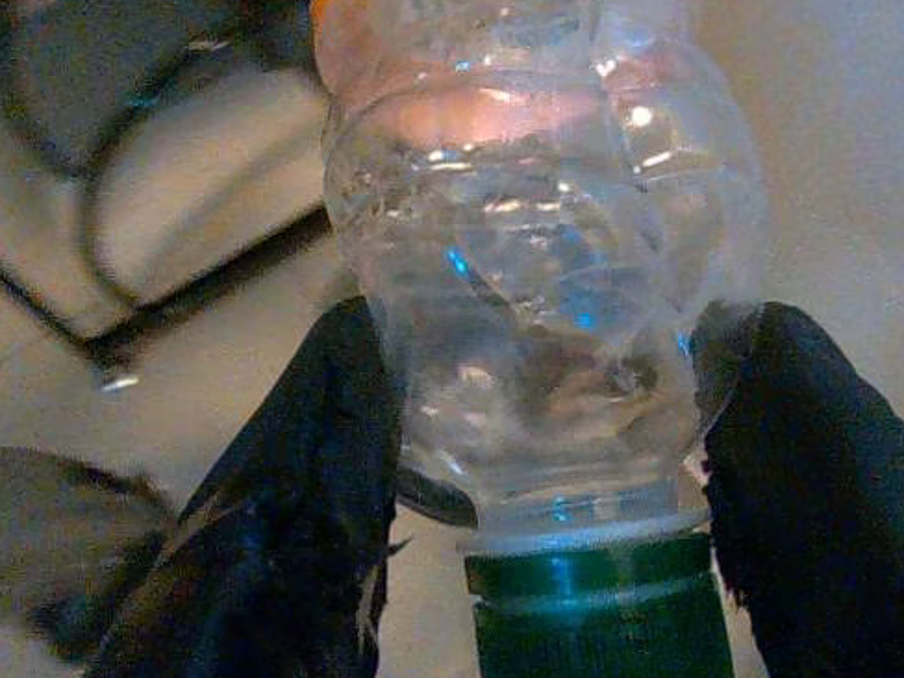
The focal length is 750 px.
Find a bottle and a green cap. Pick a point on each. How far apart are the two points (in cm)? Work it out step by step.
Bottle: at (543, 191), depth ≈ 8.2 cm
Green cap: at (604, 636), depth ≈ 7.6 cm
Difference in the image plane ≈ 4.6 cm
Depth difference = 8.2 - 7.6 = 0.6 cm
Distance = √(difference in the image plane² + depth difference²) = √(4.6² + 0.6²) = 4.6 cm
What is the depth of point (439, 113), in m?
0.087
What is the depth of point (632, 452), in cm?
8.2
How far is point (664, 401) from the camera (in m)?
0.082
